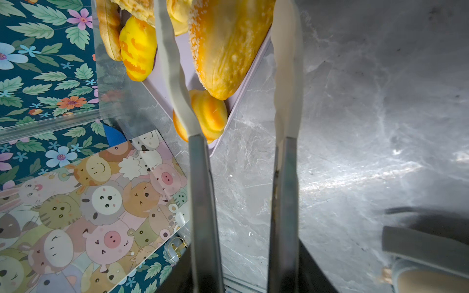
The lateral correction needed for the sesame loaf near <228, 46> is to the left.
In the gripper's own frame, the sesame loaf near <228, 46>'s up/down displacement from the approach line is 92mm up.
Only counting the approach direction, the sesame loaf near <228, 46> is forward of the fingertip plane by 78mm.
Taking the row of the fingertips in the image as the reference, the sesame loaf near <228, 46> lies above it.
